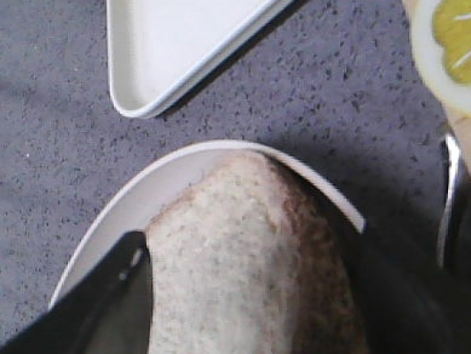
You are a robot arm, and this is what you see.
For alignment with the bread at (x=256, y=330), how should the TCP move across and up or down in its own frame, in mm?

1 mm to the left and 28 mm down.

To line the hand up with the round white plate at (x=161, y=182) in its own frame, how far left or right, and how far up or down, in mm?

37 mm to the left and 38 mm down.

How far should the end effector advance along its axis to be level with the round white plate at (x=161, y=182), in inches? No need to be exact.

4 in.

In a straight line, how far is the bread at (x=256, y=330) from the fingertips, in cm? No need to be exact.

3 cm.

